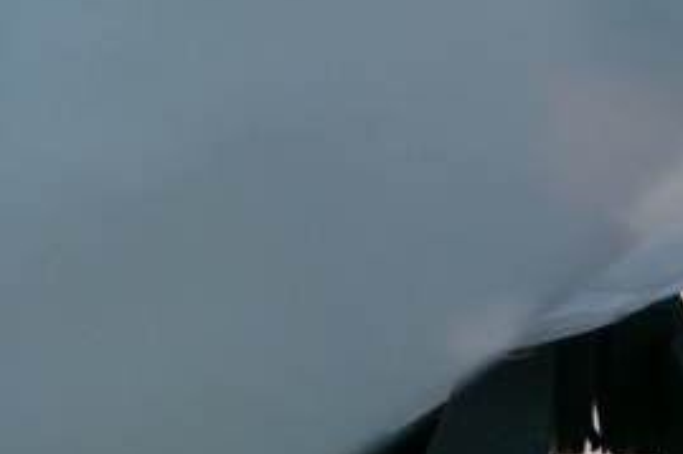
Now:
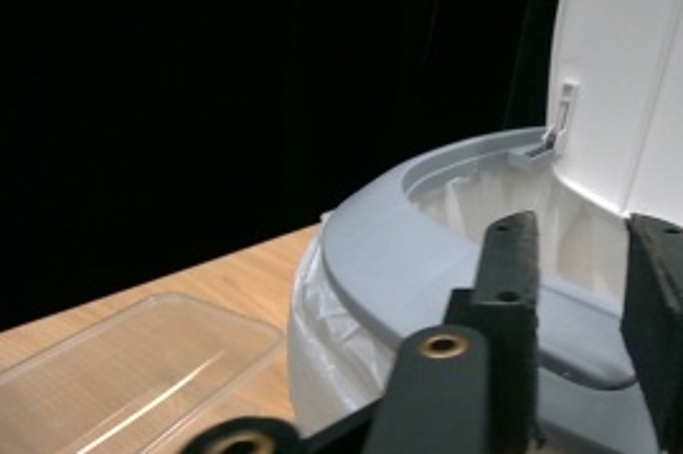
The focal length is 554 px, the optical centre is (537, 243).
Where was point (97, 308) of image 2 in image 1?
out of view
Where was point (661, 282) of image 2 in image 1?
on the gripper
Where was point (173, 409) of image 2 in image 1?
out of view
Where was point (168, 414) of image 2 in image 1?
out of view
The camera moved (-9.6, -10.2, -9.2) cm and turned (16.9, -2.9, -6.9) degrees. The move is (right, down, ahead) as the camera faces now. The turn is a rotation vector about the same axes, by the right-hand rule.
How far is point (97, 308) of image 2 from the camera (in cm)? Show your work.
Match in image 1: out of view, so can't triangulate
Depth by eye: about 47.6 cm
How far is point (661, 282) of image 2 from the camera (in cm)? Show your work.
Match in image 1: it moves with the camera, so can't triangulate
Depth by eye: about 8.4 cm
